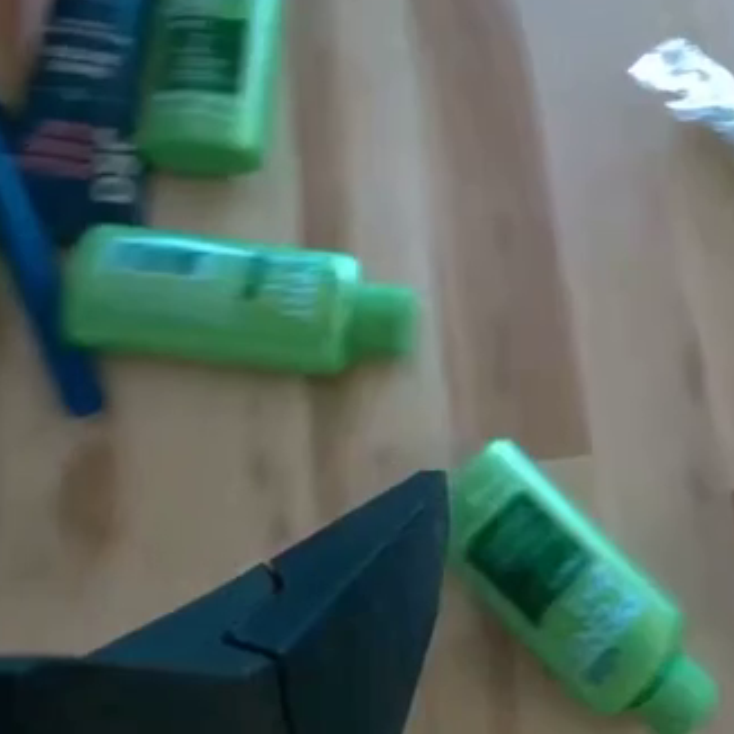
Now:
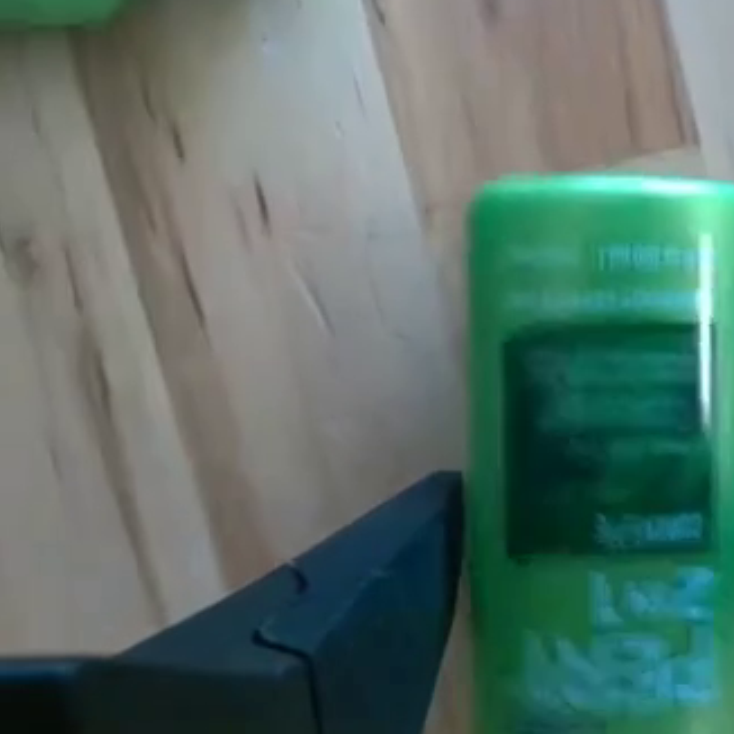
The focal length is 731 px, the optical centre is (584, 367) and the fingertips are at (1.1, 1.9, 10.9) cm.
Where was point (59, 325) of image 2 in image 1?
[269, 511]
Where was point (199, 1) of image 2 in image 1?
[370, 368]
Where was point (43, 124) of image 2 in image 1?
[287, 415]
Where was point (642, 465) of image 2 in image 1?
[551, 567]
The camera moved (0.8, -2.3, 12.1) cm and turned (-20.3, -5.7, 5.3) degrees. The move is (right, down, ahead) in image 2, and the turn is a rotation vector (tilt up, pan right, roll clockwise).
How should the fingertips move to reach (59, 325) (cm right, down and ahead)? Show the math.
Same point in image 1: (269, 511)
Lens distortion: small
Without the rotation = (269, 511) rotated by (20.3, 5.7, -5.3) degrees = (358, 273)
Parallax in x = 358 - 59 = 299 px
Pixels from centre = 358 - 584 = -226 px
Depth = (focal length * move right - pixels from centre * move ahead) / parallax = (731 * 0.8 - (-226) * 12.1) / 299 = (584.8 - (-2734.6)) / 299 = 3319.4 / 299 = 11.1 cm
Right of the camera = (x - centre x) * depth / focal length = (59 - 584) * 11.1 / 731 = -8.0 cm
Down from the camera = (y - centre y) * depth / focal length = (325 - 367) * 11.1 / 731 = -0.6 cm
From the fingertips = (right, down, depth) - fingertips = (-8.0, -0.6, 11.1) - (1.1, 1.9, 10.9) = (-9.1, -2.5, 0.2) cm
Would closing now pinch that exact spot? no
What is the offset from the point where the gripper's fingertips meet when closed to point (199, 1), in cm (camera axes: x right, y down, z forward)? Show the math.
Same point in image 1: (370, 368)
Lens distortion: small
Without the rotation = (370, 368) rotated by (20.3, 5.7, -5.3) degrees = (426, 119)
Parallax in x = 426 - 199 = 227 px
Pixels from centre = 426 - 584 = -158 px
Depth = (focal length * move right - pixels from centre * move ahead) / parallax = (731 * 0.8 - (-158) * 12.1) / 227 = (584.8 - (-1911.8)) / 227 = 2496.6 / 227 = 11.0 cm
Right of the camera = (x - centre x) * depth / focal length = (199 - 584) * 11.0 / 731 = -5.8 cm
Down from the camera = (y - centre y) * depth / focal length = (1 - 367) * 11.0 / 731 = -5.5 cm
From the fingertips = (right, down, depth) - fingertips = (-5.8, -5.5, 11.0) - (1.1, 1.9, 10.9) = (-6.9, -7.4, 0.1) cm
Would closing now pinch that exact spot? no
